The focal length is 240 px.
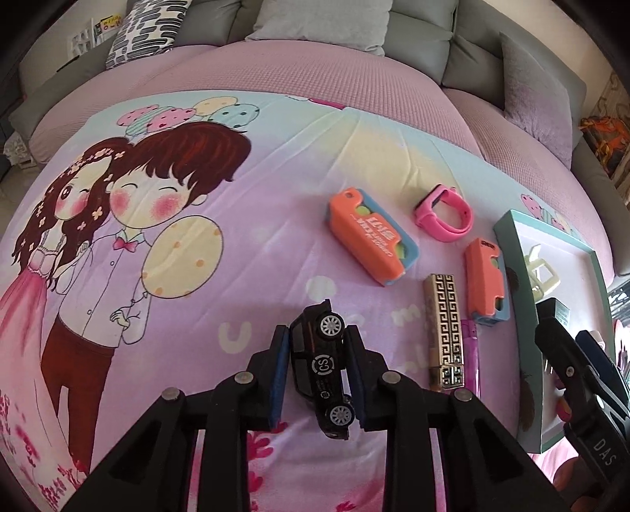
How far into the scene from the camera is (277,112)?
233 mm

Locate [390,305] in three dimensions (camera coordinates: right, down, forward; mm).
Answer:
(51, 23, 155)

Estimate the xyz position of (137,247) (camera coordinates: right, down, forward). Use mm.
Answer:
(-135, -18, 149)

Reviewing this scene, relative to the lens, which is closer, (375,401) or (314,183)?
(375,401)

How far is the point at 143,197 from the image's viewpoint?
163mm

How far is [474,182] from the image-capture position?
0.751ft

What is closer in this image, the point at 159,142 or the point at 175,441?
the point at 175,441

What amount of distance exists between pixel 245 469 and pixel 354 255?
13.8cm

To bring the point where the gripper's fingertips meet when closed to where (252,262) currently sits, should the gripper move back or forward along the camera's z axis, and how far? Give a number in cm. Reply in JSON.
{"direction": "forward", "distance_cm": 2.4}

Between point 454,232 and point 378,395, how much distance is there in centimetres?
15.8

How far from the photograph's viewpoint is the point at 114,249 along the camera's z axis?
14.5 centimetres

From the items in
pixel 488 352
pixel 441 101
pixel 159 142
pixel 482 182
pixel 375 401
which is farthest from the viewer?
pixel 441 101

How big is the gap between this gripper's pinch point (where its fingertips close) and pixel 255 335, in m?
0.035

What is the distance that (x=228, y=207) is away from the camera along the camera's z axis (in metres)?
0.168

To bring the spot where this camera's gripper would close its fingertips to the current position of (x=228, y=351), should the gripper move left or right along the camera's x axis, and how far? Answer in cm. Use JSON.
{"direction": "left", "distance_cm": 4.9}

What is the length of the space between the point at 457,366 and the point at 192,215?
0.215 metres

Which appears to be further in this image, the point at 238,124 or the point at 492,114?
the point at 492,114

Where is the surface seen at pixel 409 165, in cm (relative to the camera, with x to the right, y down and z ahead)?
(9.8, -10.9, 21.7)

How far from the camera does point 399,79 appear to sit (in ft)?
1.230

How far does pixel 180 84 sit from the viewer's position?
0.963 feet

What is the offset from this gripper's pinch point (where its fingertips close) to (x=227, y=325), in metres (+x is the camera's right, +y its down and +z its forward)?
(-0.051, -0.002, 0.006)

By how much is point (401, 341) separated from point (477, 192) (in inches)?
8.07

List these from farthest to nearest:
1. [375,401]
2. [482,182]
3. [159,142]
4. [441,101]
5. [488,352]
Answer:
1. [441,101]
2. [482,182]
3. [159,142]
4. [488,352]
5. [375,401]

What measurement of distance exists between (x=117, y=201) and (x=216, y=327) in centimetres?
15.6

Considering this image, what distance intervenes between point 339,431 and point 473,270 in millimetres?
153

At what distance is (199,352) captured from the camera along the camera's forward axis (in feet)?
0.415

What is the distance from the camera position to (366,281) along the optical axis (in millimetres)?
160
